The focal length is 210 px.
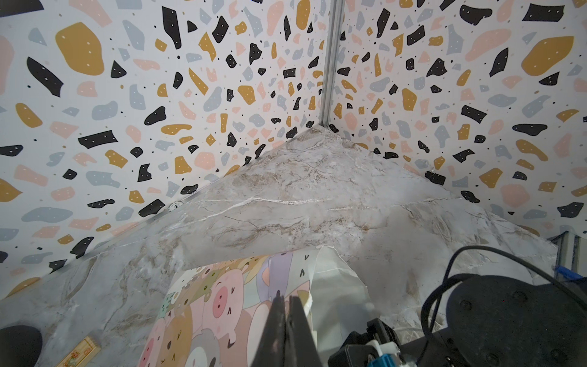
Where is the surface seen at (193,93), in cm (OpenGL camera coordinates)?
(-22.0, 21.3, -46.6)

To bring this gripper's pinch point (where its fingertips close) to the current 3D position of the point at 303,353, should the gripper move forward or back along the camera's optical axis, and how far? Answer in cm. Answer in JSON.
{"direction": "back", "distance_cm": 3.0}

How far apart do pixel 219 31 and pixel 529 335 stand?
591 mm

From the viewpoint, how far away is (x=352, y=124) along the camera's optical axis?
775 mm

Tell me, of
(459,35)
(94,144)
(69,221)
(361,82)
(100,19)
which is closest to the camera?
(100,19)

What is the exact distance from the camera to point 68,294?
1.294 ft

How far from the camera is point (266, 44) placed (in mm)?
529

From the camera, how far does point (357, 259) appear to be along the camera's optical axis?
1.440 ft

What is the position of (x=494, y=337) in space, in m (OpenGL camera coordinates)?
(0.121, -0.079, -0.120)

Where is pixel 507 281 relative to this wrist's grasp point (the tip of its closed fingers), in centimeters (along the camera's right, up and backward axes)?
(13.7, 0.0, -3.3)

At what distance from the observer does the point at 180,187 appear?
22.11 inches

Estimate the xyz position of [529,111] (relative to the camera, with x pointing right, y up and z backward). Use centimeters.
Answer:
(52.6, 17.0, -44.7)

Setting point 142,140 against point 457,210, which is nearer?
point 142,140

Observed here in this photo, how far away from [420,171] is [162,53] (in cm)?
75.3

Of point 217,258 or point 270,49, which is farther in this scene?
point 270,49

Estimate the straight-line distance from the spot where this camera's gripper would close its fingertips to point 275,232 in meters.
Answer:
0.392

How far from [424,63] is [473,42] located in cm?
9.7

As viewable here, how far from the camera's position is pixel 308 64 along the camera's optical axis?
0.658m

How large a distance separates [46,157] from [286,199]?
0.462 meters

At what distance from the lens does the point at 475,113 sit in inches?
20.15

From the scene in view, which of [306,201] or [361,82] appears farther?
[361,82]

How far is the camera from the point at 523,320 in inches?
4.58

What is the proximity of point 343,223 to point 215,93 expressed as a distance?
43.3cm

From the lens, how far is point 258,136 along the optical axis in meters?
0.660

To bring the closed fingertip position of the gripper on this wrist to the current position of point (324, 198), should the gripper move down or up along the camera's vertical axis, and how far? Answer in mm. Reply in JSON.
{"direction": "up", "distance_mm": 38}

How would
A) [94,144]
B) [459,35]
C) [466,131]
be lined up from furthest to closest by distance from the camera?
[466,131], [459,35], [94,144]

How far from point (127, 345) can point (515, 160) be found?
89.5cm
